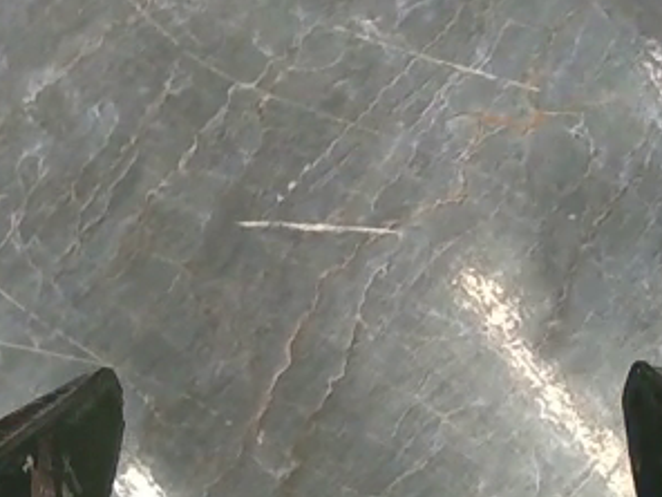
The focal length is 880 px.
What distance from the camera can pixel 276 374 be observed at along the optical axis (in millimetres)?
356

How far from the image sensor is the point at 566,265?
37.7 centimetres

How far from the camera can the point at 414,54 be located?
380 millimetres

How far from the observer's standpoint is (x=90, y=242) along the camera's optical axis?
1.160 ft

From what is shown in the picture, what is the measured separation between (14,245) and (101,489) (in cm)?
22.8

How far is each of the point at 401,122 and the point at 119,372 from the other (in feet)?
0.508

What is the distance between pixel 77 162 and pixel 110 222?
0.090 ft

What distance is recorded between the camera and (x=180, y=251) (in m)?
0.357

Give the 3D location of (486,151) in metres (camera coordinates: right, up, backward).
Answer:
(0.068, 0.042, -0.378)

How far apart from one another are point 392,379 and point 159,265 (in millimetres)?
105

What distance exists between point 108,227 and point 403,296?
0.402ft

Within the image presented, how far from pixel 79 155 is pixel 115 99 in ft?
0.088

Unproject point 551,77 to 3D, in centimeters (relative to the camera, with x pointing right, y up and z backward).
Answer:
(9.8, 7.6, -38.6)

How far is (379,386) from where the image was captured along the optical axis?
0.360 meters

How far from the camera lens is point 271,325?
14.10 inches

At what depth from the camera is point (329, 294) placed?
0.363 metres

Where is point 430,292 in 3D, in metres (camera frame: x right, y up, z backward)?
(0.042, -0.019, -0.368)

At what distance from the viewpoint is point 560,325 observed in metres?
0.373
